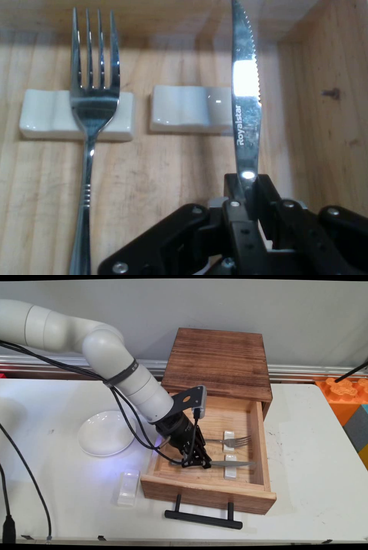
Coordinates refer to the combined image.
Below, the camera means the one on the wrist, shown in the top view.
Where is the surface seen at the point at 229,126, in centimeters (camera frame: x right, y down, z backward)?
(3.2, -0.7, -24.8)

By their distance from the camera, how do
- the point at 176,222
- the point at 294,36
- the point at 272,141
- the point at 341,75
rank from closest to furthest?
1. the point at 176,222
2. the point at 341,75
3. the point at 272,141
4. the point at 294,36

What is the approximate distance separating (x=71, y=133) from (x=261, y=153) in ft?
0.445

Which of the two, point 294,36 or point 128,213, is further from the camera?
point 294,36

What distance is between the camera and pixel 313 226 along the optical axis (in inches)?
4.55

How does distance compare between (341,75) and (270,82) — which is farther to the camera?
(270,82)

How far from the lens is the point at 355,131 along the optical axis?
0.685ft

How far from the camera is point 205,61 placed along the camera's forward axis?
0.916ft

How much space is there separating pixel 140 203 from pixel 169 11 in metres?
0.139

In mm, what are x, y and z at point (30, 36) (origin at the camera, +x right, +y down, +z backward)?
(-120, -78, -274)

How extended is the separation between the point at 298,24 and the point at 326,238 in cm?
20.2

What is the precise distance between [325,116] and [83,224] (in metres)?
0.177

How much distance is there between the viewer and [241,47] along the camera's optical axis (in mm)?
189

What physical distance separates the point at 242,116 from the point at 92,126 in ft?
0.345

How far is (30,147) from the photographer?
0.800 ft

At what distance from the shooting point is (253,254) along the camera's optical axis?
0.100 m

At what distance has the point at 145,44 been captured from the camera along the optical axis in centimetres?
27.9

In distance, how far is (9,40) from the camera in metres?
0.272

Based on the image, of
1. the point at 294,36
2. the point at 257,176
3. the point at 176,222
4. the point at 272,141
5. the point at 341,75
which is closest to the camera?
the point at 176,222

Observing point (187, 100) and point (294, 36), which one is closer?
point (187, 100)

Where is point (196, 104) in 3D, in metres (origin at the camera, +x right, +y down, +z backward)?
(0.009, -0.023, -0.247)

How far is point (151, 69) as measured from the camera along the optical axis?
273mm

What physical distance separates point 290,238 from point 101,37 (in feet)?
0.613
